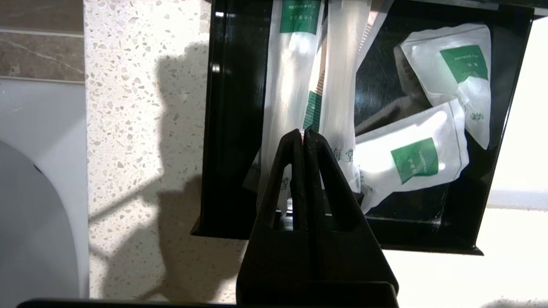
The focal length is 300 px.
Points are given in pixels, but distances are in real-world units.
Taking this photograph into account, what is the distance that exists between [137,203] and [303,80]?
0.169 meters

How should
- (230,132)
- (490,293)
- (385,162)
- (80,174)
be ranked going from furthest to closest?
(80,174)
(490,293)
(230,132)
(385,162)

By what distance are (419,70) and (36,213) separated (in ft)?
1.906

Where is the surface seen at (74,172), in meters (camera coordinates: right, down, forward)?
(-0.316, 0.029, 0.473)

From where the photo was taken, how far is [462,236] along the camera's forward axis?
0.225 metres

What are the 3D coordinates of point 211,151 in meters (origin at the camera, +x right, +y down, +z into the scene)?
(-0.045, -0.002, 0.216)

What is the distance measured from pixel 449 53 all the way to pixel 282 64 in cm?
11.3

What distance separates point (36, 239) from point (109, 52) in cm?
42.4

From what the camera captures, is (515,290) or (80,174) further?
(80,174)

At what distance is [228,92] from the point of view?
0.749 ft

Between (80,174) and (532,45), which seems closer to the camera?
(532,45)

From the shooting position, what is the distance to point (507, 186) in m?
0.254

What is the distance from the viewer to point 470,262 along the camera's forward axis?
264 mm

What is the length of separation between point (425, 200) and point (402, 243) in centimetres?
5.4

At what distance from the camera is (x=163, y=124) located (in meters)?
0.240

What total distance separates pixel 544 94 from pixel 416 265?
0.586 ft

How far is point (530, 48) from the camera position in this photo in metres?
0.233

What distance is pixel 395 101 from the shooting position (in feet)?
0.749

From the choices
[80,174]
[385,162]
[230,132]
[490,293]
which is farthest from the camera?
[80,174]

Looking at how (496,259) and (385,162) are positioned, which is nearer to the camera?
(385,162)

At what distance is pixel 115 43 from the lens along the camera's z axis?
22.9cm

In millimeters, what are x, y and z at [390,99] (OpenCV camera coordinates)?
(90, -42, 228)

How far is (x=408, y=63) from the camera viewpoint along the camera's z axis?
0.222 meters
